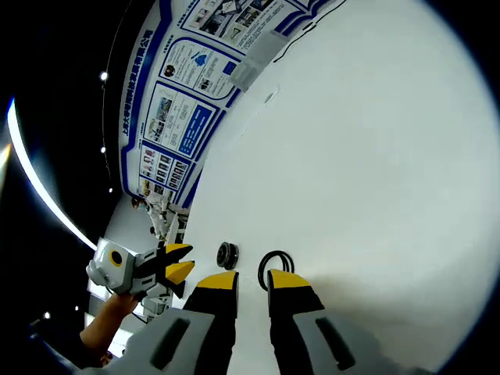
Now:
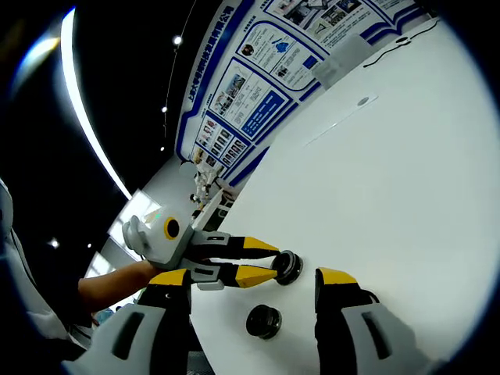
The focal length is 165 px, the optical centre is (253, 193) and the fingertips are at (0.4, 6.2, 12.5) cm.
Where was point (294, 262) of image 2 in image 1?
[229, 249]
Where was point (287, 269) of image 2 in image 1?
[226, 256]
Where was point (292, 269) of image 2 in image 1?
[229, 255]
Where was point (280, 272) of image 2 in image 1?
[222, 260]
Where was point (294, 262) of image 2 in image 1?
[229, 250]
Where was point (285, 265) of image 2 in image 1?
[223, 253]
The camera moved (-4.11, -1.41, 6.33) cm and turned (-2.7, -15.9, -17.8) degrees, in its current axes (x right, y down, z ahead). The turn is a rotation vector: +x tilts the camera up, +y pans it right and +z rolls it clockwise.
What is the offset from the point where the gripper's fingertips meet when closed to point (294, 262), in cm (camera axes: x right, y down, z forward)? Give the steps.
Same point in image 1: (229, 249)
Lens distortion: too large to triangulate
Estimated depth ≈ 17.9 cm
Right of the camera ≈ 4.9 cm
Down from the camera ≈ 8.2 cm
Offset = (right, down, depth) - fingertips = (4.9, 8.2, 17.9) - (0.4, 6.2, 12.5) = (4.5, 2.0, 5.4) cm
Would the fingertips close on that exact spot? no
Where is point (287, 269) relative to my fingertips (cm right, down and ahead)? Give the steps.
Same point in image 1: (226, 256)
Lens distortion: too large to triangulate
Estimated depth ≈ 17.6 cm
Right of the camera ≈ 4.1 cm
Down from the camera ≈ 8.9 cm
Offset = (right, down, depth) - fingertips = (4.1, 8.9, 17.6) - (0.4, 6.2, 12.5) = (3.7, 2.7, 5.1) cm
Would the fingertips close on that exact spot? no
